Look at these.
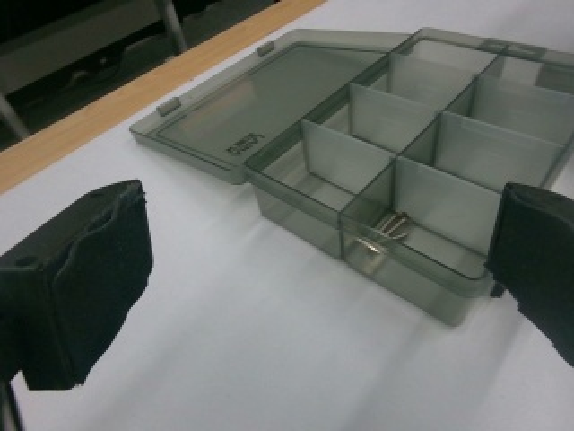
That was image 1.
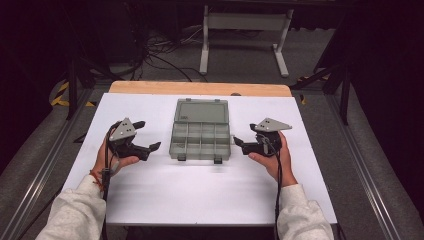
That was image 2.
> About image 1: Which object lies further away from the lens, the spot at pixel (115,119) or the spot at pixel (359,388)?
spot at pixel (115,119)
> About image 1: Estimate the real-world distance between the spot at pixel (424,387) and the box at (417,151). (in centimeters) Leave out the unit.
12
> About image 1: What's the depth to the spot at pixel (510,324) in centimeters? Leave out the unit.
17
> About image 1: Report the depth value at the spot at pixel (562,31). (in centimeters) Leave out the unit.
36
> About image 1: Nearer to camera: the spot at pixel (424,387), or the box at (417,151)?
spot at pixel (424,387)
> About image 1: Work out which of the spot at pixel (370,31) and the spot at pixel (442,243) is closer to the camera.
spot at pixel (442,243)
